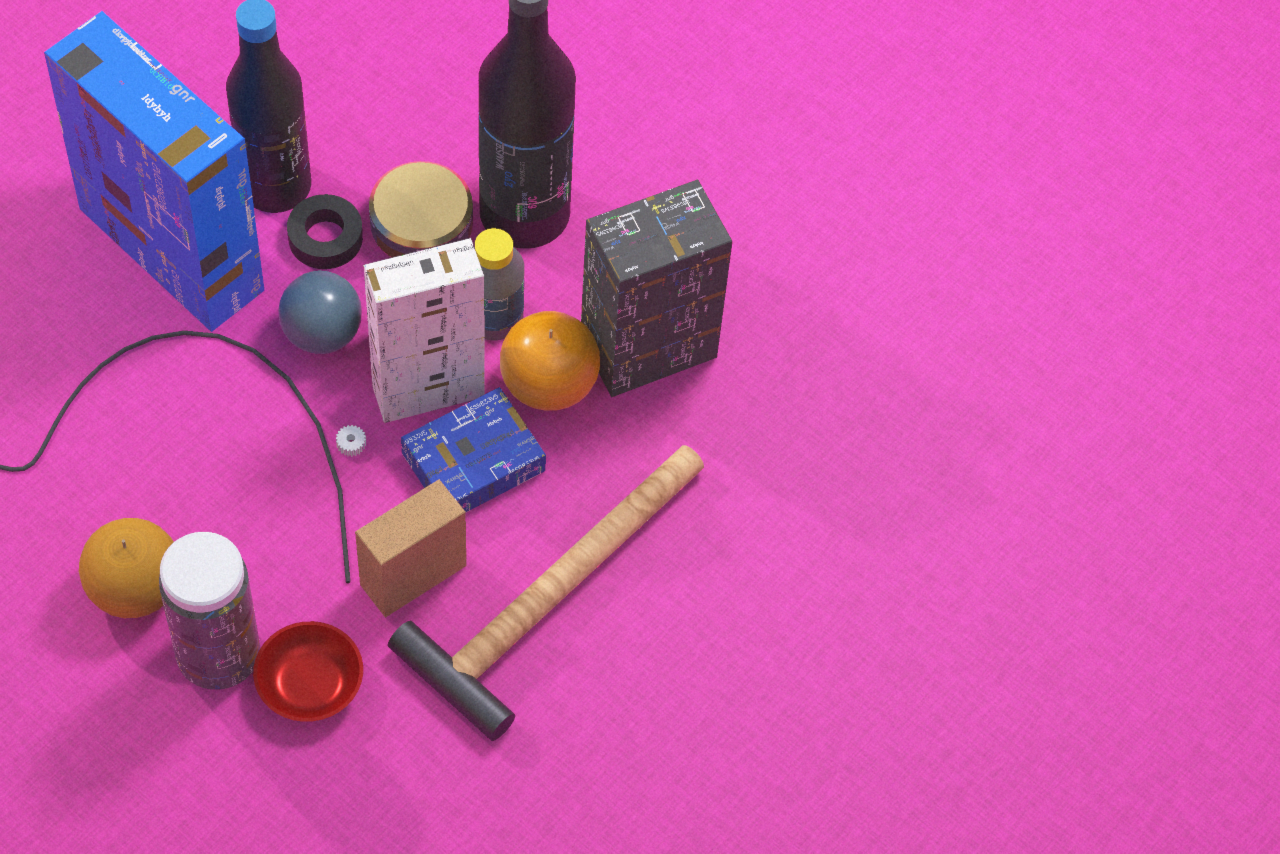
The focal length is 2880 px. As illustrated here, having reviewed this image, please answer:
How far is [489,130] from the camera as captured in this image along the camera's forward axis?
2261 mm

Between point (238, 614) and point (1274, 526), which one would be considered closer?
point (238, 614)

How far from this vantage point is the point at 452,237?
2352 millimetres

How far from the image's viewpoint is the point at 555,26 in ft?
8.198

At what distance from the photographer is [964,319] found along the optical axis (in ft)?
7.784

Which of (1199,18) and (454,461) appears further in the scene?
(1199,18)

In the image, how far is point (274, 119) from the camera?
227.9cm

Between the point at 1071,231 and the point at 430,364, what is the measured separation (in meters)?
0.565

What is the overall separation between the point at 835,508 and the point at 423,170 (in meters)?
0.443

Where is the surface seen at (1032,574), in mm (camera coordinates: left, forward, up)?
(-308, 2261, -116)

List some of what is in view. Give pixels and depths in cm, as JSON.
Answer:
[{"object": "hammer", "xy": [535, 602], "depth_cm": 220.3}, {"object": "bottle", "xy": [269, 112], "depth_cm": 227.1}]

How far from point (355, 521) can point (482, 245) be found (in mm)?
238

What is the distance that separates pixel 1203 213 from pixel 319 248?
74.2cm

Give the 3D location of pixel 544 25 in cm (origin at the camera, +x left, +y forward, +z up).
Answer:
(7.2, 217.0, 30.2)

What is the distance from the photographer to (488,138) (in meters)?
2.272

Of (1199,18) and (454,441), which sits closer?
(454,441)

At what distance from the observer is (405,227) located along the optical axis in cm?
235.0

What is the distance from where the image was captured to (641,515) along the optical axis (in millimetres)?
2247
